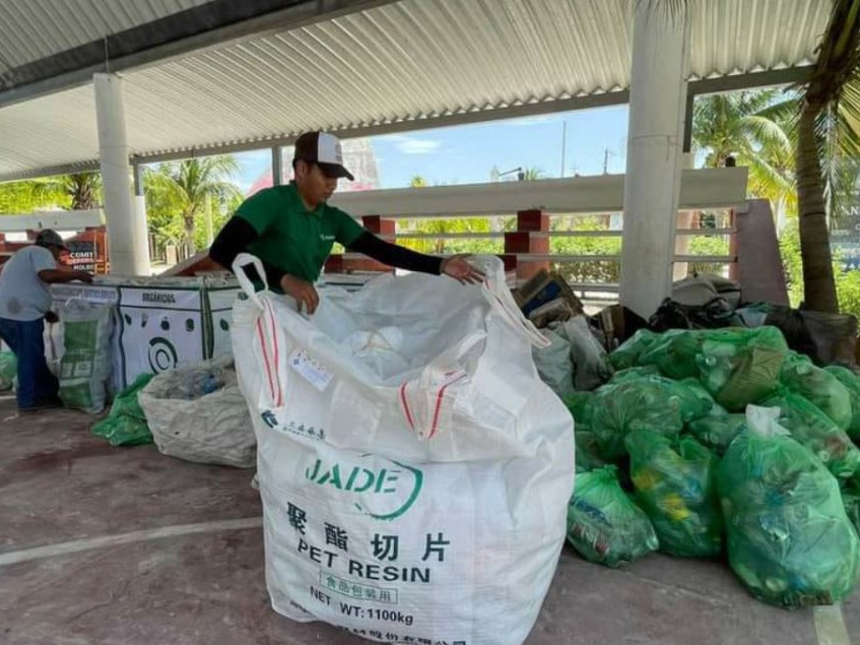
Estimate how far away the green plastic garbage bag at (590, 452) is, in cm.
273.4
